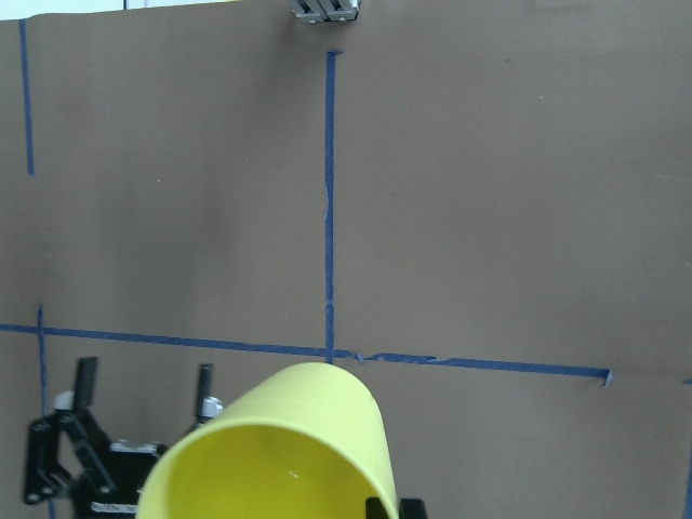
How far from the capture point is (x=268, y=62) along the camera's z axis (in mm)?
567

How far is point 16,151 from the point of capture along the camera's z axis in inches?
25.51

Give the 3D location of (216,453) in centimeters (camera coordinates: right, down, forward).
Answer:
(-5.0, 7.4, 19.0)

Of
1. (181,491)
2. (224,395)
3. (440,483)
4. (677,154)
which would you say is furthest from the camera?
(224,395)

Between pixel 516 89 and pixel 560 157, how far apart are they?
84mm

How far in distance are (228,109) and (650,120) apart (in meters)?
0.45

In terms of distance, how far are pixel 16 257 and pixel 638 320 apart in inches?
29.92

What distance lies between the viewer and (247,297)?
60.5 cm

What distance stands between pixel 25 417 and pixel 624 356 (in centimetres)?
76.6

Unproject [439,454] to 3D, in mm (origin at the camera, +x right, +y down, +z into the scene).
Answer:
(106, 227, 576)

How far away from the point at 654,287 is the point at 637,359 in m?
0.08

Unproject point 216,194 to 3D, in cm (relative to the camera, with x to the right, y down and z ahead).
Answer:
(-15.6, -7.6, 59.8)

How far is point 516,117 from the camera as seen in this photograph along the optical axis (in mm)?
520

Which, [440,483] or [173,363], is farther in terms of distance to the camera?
[173,363]

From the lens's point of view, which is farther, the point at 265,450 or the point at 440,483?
the point at 440,483

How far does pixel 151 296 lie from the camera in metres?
0.63

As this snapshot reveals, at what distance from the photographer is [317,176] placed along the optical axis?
571 mm

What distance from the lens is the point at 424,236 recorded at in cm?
55.3

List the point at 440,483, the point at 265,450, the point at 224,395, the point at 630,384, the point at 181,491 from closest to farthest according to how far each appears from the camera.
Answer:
the point at 181,491
the point at 265,450
the point at 630,384
the point at 440,483
the point at 224,395

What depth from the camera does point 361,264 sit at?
1.874ft

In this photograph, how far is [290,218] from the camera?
58.2 centimetres

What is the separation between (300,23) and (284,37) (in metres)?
0.02

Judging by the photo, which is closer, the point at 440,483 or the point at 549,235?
the point at 549,235
